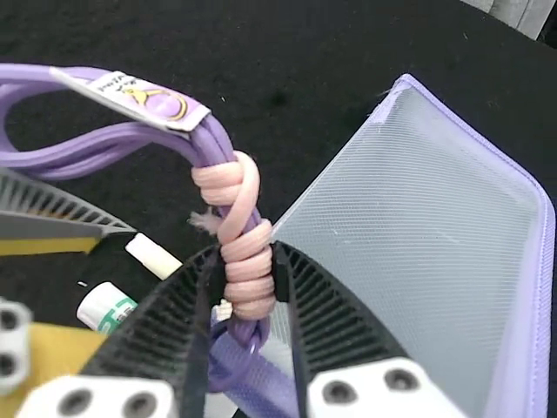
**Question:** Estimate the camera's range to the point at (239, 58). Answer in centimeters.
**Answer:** 28.3 centimeters

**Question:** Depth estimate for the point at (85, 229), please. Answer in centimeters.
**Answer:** 15.4 centimeters

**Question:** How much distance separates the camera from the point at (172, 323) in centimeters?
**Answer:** 9.2 centimeters

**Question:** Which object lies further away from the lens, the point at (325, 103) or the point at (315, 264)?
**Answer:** the point at (325, 103)

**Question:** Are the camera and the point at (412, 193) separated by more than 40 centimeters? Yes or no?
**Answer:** no

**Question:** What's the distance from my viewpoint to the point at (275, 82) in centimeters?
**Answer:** 27.8 centimeters

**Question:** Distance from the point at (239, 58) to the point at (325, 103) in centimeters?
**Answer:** 7.0 centimeters

